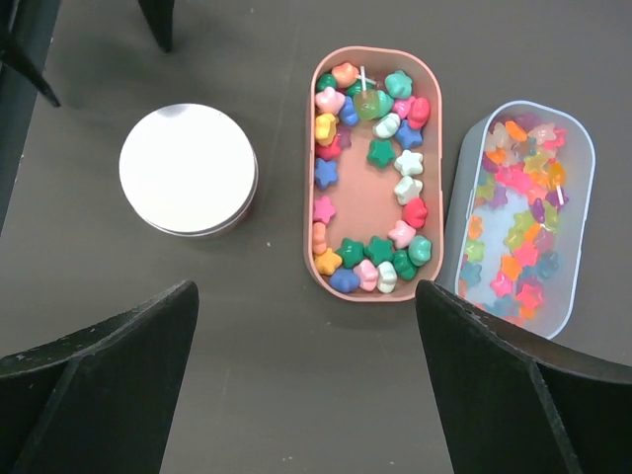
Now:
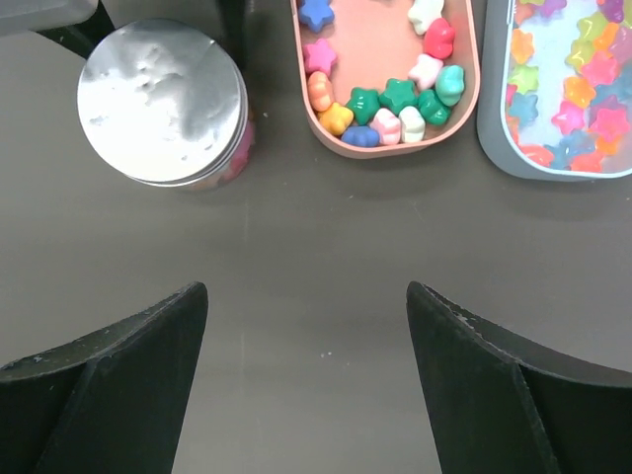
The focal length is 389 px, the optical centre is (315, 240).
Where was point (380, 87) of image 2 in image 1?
[366, 241]
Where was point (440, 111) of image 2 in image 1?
[410, 269]
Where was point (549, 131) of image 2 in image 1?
[487, 293]
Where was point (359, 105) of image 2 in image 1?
[347, 252]
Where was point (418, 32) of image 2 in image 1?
[400, 202]
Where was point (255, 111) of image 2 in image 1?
[260, 240]
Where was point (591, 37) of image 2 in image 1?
[522, 228]
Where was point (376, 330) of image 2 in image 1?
[334, 441]
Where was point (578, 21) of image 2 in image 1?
[514, 214]
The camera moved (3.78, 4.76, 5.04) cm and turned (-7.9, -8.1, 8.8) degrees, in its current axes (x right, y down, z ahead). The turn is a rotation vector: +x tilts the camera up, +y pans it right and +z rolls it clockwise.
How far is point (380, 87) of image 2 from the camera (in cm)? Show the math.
Match in image 1: (366, 241)
Lens distortion: small
Corrected for the turn = (366, 241) rotated by (7.9, 8.1, -8.8) degrees = (419, 174)
Disparity in y = 174 − 87 = 87 px
Pixels from centre = 174 − 240 = -66 px
Depth = (focal length × move down − pixels from centre × move ahead) ÷ disparity = (389 × 4.76 − (-66) × 5.04) ÷ 87 = (1851.64 − (-332.64)) ÷ 87 = 2184.28 ÷ 87 = 25.1 cm
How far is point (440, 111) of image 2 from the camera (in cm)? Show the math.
Match in image 1: (410, 269)
Lens distortion: small
Corrected for the turn = (410, 269) rotated by (7.9, 8.1, -8.8) degrees = (470, 196)
Disparity in y = 196 − 111 = 85 px
Pixels from centre = 196 − 240 = -44 px
Depth = (focal length × move down − pixels from centre × move ahead) ÷ disparity = (389 × 4.76 − (-44) × 5.04) ÷ 85 = (1851.64 − (-221.76)) ÷ 85 = 2073.4 ÷ 85 = 24.4 cm
